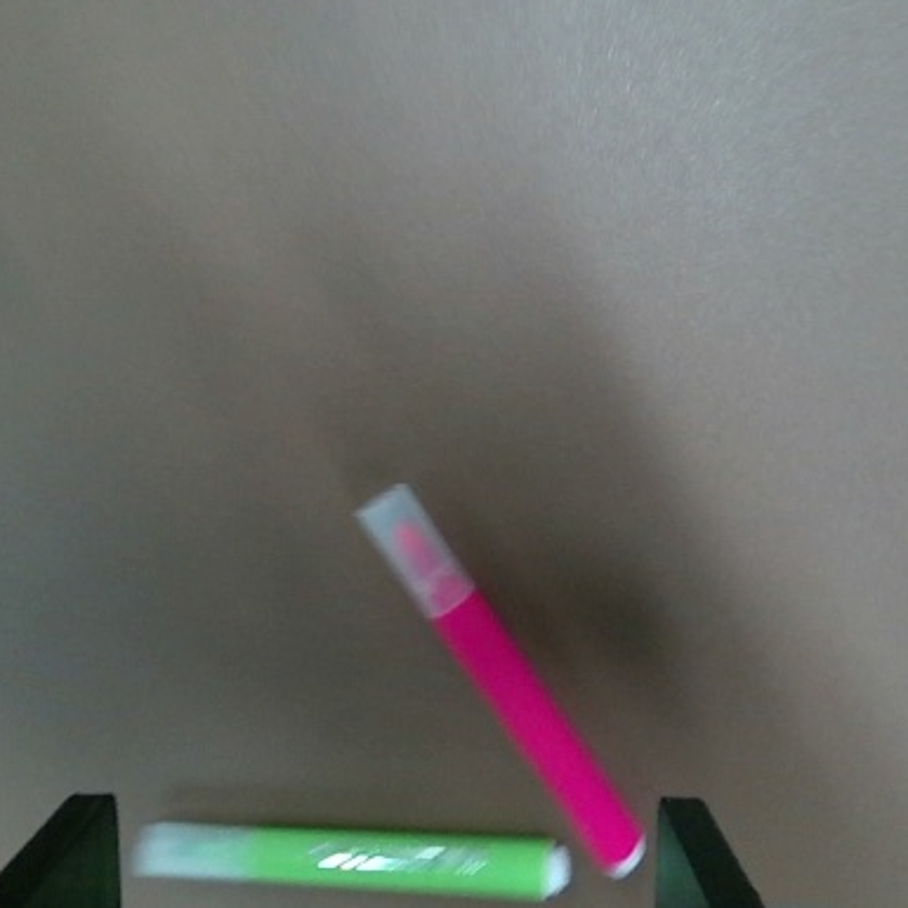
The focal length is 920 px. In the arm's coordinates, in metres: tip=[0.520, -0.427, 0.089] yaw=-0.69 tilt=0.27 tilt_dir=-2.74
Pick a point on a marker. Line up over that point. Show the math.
Marker: at (397, 522)
Where the gripper would land: (450, 599)
Offset right in the image ≈ -0.014 m
Offset up in the image ≈ 0.020 m
Image right, in the arm's axes = (cos(yaw), sin(yaw)) = (cos(-0.69), sin(-0.69)) = (0.771, -0.637)
Image up, in the arm's axes = (-sin(yaw), cos(yaw)) = (0.637, 0.771)
Move = offset right × image right + offset up × image up = -0.014 × (0.771, -0.637) + 0.020 × (0.637, 0.771) = (0.002, 0.024) m
New position = tip + move = (0.520, -0.427) + (0.002, 0.024) = (0.522, -0.403) m
Distance to move = √(0.002² + 0.024²) = 0.024 m
Lined up before moving (within 0.02 m)? 0.024 ≥ 0.02, so no
